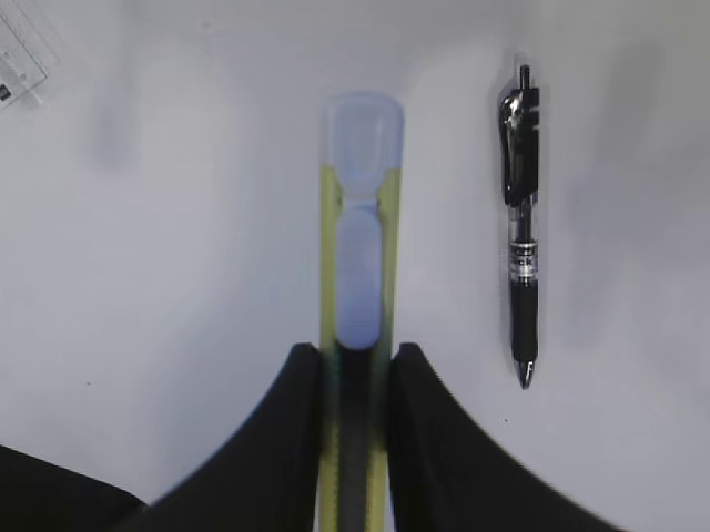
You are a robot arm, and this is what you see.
the black pen at (521, 254) camera range = 239 millimeters
the spot at pixel (369, 81) camera range = 228 millimeters
which nearer the spot at pixel (296, 394) or the spot at pixel (51, 421) = the spot at pixel (296, 394)
farther of the spot at pixel (108, 396) and the spot at pixel (687, 60) = the spot at pixel (108, 396)
d(the black pen at (521, 254), the spot at pixel (369, 81)) = 99 millimeters
depth to the spot at pixel (58, 346) = 258 millimeters
